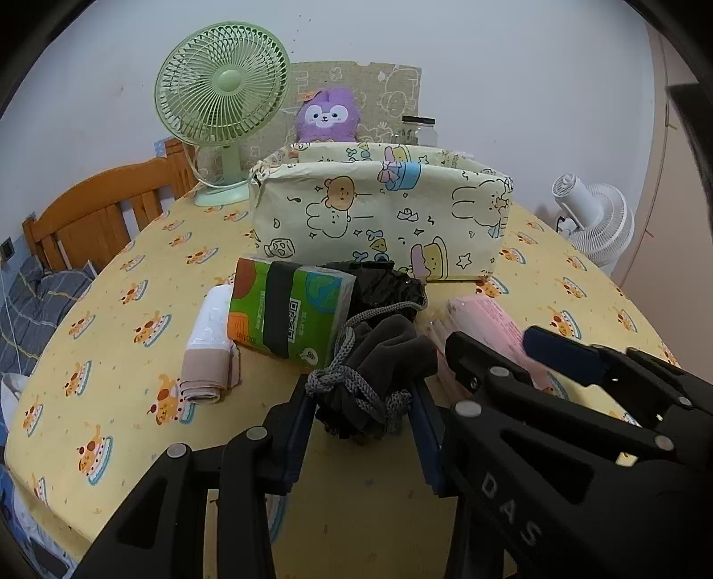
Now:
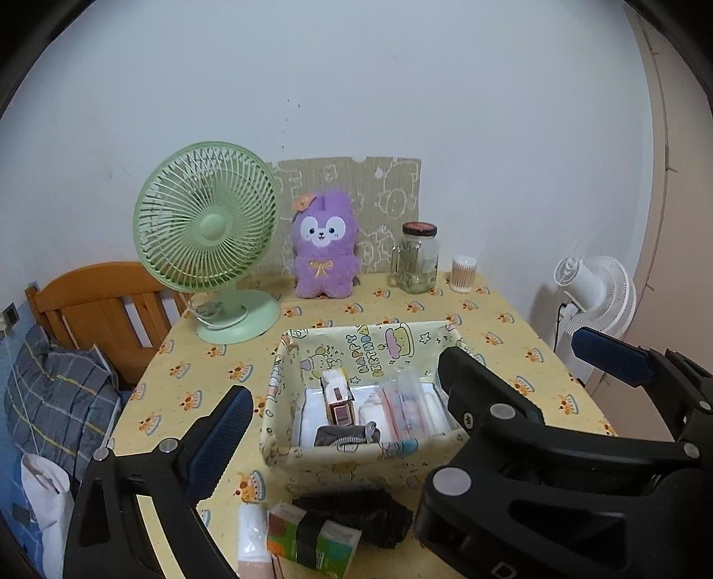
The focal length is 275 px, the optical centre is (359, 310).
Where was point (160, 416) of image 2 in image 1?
[144, 256]
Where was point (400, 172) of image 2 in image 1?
[401, 77]
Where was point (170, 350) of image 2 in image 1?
[165, 216]
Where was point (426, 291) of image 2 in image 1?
hidden
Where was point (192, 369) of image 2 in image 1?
[185, 224]
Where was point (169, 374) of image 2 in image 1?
[161, 231]
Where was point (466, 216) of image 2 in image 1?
[464, 122]
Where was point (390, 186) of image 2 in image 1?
[392, 88]
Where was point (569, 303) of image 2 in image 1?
[568, 218]
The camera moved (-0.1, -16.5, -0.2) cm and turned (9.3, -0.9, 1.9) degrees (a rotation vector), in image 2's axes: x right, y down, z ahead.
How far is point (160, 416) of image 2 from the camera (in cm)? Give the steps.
Match in image 1: (144, 256)
Lens distortion: too large to triangulate
Estimated depth ≈ 28.8 cm
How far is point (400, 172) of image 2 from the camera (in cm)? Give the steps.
Match in image 1: (401, 77)
Lens distortion: too large to triangulate
Estimated depth ≈ 55.5 cm
